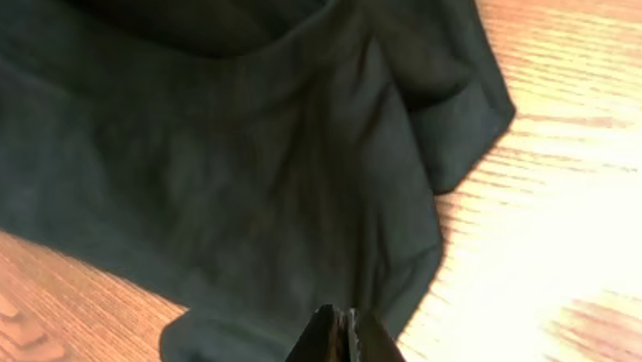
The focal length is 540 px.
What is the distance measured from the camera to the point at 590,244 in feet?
0.896

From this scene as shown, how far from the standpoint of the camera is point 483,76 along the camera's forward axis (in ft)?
1.018

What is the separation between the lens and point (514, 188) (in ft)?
0.973

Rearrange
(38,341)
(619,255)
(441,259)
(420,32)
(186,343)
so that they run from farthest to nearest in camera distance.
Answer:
1. (38,341)
2. (186,343)
3. (420,32)
4. (441,259)
5. (619,255)

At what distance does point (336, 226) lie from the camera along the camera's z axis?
1.006ft

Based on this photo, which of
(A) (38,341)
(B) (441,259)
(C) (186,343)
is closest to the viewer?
(B) (441,259)

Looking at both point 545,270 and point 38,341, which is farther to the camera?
point 38,341

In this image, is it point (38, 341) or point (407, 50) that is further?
point (38, 341)

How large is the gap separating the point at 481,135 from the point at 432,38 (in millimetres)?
71

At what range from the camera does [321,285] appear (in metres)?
0.300

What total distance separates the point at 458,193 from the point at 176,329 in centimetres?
21.6

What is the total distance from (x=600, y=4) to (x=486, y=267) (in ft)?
0.542

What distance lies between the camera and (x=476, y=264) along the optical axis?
0.979 ft

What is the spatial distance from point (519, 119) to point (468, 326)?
0.394 ft

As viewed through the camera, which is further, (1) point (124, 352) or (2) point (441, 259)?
(1) point (124, 352)

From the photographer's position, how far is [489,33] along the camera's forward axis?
0.321 m

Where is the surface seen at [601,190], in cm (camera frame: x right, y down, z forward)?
(14.8, 0.5, 27.5)

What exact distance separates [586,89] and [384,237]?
0.142 m

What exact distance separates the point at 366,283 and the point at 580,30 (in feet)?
0.629

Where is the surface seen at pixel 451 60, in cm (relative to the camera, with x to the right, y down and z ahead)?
(8.1, -7.4, 32.0)

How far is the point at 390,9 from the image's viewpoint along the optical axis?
0.346 m

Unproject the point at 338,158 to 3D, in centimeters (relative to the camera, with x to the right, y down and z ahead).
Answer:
(1.0, -1.3, 31.0)

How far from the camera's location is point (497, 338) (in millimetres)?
286
